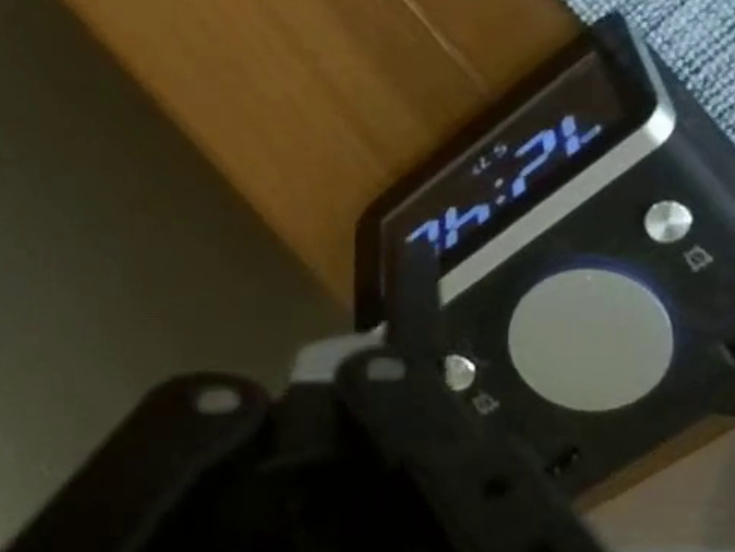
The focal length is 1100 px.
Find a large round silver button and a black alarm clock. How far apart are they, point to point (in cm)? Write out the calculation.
Large round silver button: at (591, 331), depth ≈ 26.0 cm
Black alarm clock: at (591, 203), depth ≈ 25.4 cm
Gap in the image plane ≈ 3.0 cm
Depth gap = 26.0 − 25.4 = 0.6 cm
Distance = √(gap in the image plane² + depth gap²) = √(3.0² + 0.6²) = 3.1 cm
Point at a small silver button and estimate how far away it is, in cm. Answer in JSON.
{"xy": [665, 221], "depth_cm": 25.1}
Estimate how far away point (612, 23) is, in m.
0.288
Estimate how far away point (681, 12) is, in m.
0.300
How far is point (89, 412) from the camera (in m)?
0.574
